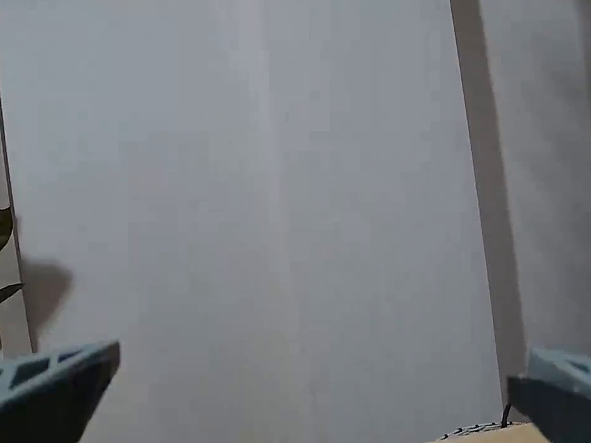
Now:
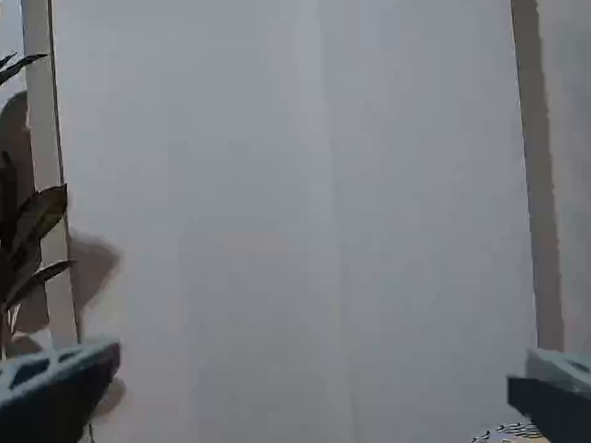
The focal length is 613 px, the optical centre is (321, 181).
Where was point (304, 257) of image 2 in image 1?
[258, 269]
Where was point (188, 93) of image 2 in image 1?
[134, 110]
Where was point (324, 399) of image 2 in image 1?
[287, 411]
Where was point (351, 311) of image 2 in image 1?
[306, 321]
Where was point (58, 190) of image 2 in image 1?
[5, 212]
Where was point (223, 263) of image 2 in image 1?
[177, 279]
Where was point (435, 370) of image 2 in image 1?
[393, 375]
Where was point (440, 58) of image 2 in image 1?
[382, 63]
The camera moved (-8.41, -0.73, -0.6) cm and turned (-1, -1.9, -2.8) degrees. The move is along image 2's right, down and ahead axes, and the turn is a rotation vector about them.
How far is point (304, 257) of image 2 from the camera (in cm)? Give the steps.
Match in image 1: (258, 269)
Lens distortion: small
Without the rotation = (258, 269) rotated by (1, 1.9, 2.8) degrees = (275, 255)
Disparity in x = 275 - 304 = -29 px
Pixels from centre = 275 - 321 = -46 px
Depth = (focal length × move right - pixels from centre × move ahead) / disparity = (613 × (-8.41) - (-46) × (-0.6)) / (-29) = (-5155.33 - 27.6) / (-29) = -5182.93 / (-29) = 178.7 cm
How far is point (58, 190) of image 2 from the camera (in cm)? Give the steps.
Match in image 1: (5, 212)
Lens distortion: too large to triangulate
Depth by eye ≈ 146.7 cm
